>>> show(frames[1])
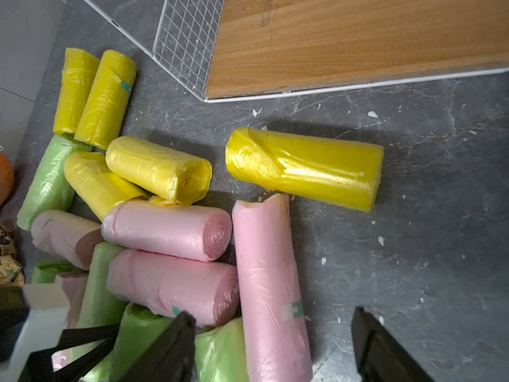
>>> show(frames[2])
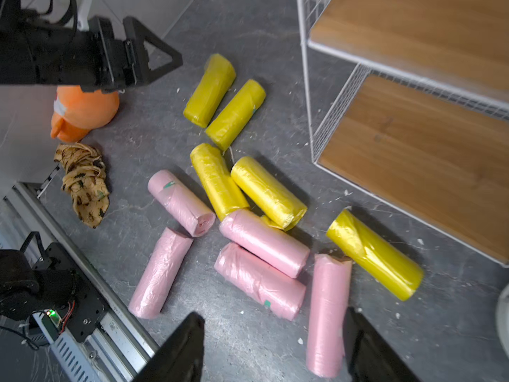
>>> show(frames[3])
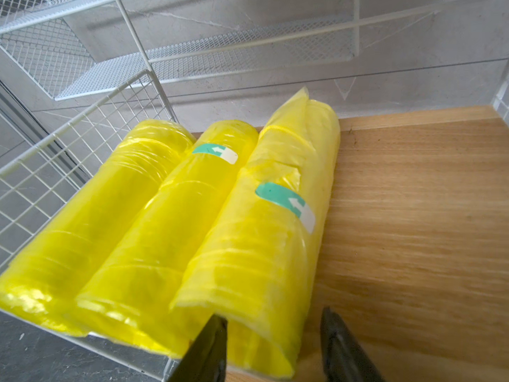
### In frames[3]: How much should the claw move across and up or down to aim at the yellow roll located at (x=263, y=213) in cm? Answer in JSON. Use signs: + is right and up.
{"right_cm": -0.6, "up_cm": 3.9}

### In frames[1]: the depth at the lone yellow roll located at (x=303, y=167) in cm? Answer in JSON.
{"value_cm": 18.4}

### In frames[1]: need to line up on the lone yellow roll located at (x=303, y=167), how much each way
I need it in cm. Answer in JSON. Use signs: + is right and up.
{"right_cm": 1.8, "up_cm": 1.8}

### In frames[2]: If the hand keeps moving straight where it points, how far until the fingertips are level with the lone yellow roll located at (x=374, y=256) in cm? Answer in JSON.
{"value_cm": 18.6}

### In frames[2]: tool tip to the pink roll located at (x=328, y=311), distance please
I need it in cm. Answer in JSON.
{"value_cm": 25.3}

